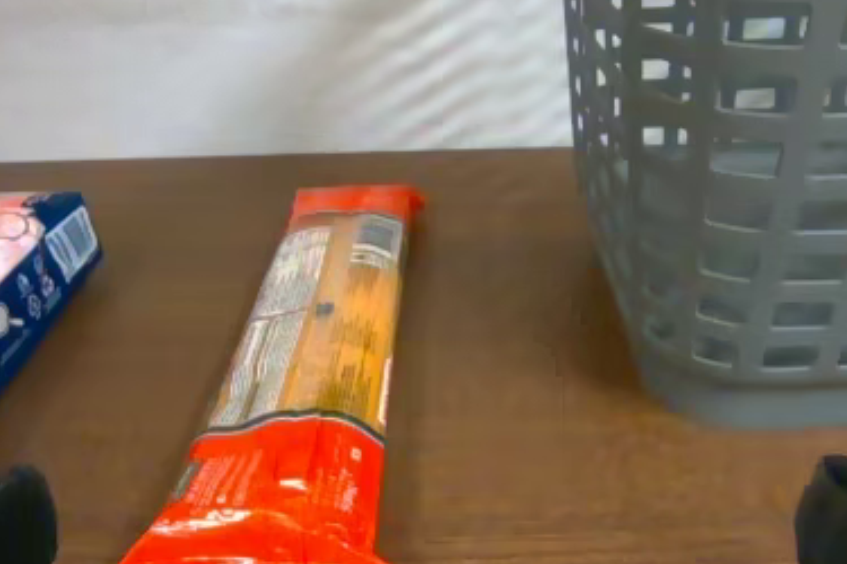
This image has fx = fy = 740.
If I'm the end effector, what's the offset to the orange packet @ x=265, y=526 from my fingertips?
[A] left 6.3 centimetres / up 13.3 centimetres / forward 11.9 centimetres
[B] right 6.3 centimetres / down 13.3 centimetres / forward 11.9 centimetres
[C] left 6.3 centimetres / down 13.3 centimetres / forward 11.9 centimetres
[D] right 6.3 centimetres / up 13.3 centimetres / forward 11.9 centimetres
C
